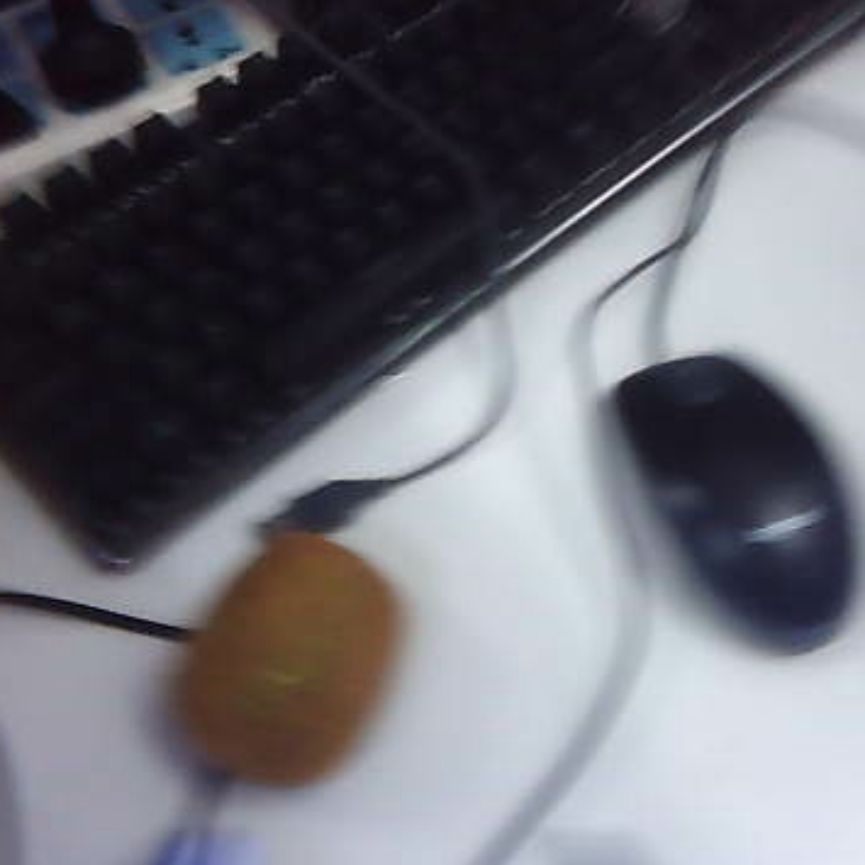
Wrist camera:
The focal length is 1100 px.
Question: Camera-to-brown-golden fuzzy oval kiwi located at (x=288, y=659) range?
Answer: approximately 30.0cm

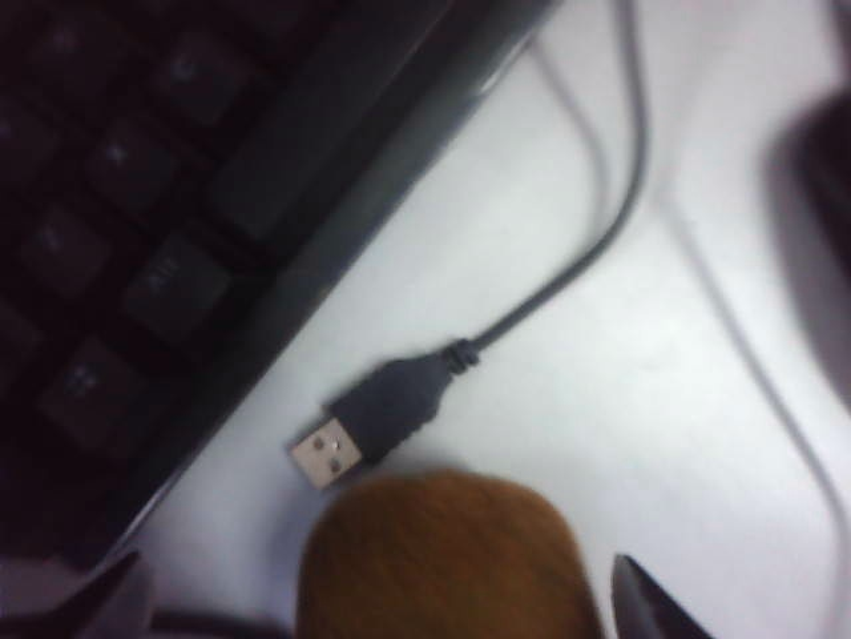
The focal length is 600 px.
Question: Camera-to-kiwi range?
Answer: approximately 10.3cm

